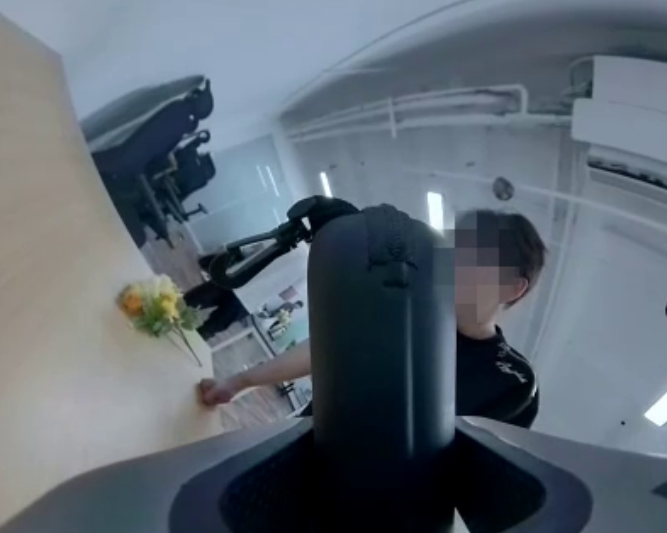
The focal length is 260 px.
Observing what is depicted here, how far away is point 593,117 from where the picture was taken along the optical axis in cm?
90.6

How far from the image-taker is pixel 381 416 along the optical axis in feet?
0.257

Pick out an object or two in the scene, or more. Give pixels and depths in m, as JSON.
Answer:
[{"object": "case", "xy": [379, 370], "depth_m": 0.082}]

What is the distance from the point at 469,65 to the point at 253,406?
4.423m

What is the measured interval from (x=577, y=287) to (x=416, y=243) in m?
2.846

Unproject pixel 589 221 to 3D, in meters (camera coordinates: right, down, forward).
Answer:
(2.110, -0.447, 1.520)

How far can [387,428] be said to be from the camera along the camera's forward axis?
0.253 feet

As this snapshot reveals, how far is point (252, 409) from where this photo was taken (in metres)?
2.910

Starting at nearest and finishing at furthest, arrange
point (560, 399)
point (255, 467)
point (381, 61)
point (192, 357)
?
point (255, 467), point (192, 357), point (381, 61), point (560, 399)

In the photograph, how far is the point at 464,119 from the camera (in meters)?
1.686

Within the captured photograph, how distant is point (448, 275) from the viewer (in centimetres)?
9.2

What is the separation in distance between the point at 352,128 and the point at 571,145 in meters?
2.482

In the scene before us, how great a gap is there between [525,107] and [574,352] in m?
2.550

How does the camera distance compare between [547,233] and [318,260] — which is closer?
[318,260]

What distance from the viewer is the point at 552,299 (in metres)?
2.066

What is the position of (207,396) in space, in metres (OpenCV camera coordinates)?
(-0.328, 0.318, 0.586)

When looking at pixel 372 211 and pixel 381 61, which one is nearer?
pixel 372 211

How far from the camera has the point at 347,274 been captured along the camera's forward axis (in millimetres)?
92
